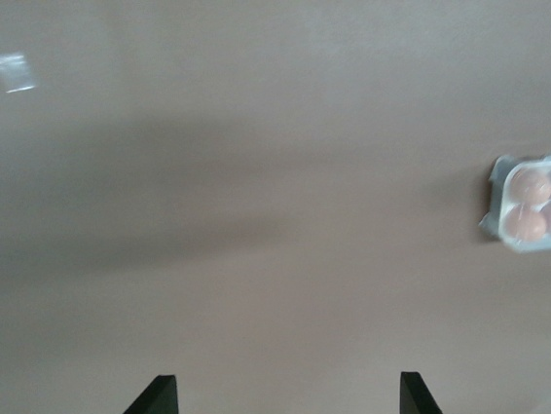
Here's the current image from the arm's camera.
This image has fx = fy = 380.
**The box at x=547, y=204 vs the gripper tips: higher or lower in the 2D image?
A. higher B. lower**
A. higher

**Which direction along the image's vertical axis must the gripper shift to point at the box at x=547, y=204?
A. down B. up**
B. up

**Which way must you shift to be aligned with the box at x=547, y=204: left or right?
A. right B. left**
A. right

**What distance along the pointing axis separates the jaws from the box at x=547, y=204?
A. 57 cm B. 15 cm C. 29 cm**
C. 29 cm

